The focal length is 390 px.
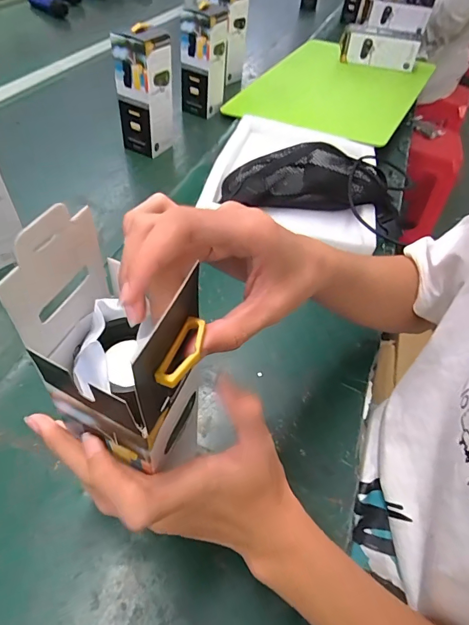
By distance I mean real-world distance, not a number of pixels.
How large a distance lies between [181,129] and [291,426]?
2.434 feet

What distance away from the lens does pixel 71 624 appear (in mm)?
308

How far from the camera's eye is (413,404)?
1.325ft

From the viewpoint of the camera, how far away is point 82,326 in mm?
247

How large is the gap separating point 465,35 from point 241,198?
6.099ft

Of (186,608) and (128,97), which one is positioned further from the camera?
(128,97)

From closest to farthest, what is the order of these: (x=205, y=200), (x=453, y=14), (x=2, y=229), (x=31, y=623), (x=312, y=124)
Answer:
(x=31, y=623) → (x=2, y=229) → (x=205, y=200) → (x=312, y=124) → (x=453, y=14)

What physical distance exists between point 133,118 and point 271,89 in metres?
0.531

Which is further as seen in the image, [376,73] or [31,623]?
[376,73]

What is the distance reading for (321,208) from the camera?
677 millimetres

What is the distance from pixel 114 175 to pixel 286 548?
68.3 centimetres

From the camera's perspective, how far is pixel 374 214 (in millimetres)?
662

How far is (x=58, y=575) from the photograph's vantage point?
0.325m

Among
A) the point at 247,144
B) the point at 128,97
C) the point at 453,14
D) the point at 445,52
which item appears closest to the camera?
the point at 128,97

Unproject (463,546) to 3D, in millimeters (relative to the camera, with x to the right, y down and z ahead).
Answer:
(158, 162, 268)

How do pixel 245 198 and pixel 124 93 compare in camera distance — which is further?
pixel 124 93

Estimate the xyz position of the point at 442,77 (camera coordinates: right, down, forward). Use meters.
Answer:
(1.000, -1.128, 1.866)

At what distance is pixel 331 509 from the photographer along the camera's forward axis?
0.383 meters

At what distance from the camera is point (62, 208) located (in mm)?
199

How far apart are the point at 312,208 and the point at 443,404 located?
1.341 feet

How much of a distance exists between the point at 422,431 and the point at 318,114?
101.3 cm

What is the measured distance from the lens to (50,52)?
1.551 metres

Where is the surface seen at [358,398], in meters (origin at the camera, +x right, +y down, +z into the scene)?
(0.150, 0.104, 0.472)
